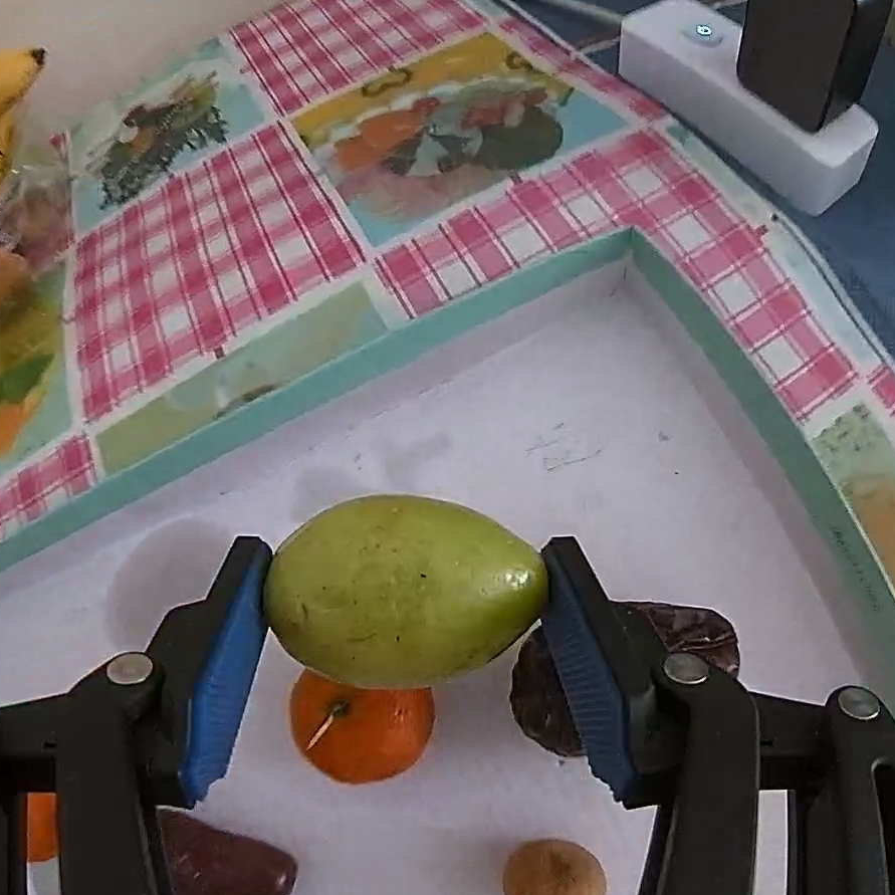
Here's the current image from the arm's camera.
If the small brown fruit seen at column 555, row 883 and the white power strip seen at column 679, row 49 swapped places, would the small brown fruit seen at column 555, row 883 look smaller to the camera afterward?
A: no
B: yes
B: yes
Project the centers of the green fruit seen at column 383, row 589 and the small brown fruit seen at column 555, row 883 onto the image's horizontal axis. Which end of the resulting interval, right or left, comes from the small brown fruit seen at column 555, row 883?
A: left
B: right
B: right
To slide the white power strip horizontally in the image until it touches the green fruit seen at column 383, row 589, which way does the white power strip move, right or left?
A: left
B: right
A: left
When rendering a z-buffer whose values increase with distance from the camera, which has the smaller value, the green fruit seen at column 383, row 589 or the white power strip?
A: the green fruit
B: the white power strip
A: the green fruit
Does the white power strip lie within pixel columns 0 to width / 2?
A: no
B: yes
A: no
